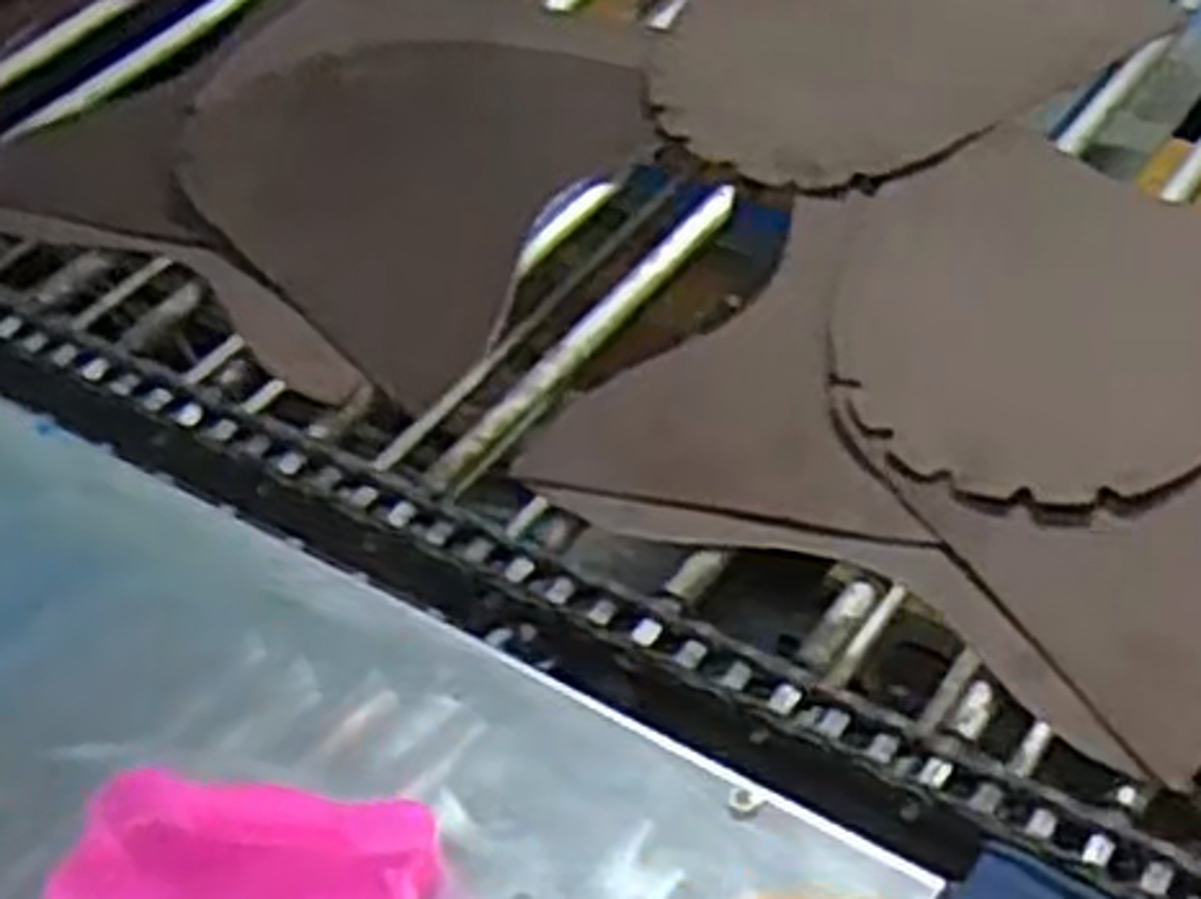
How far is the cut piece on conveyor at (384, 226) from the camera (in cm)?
76.6
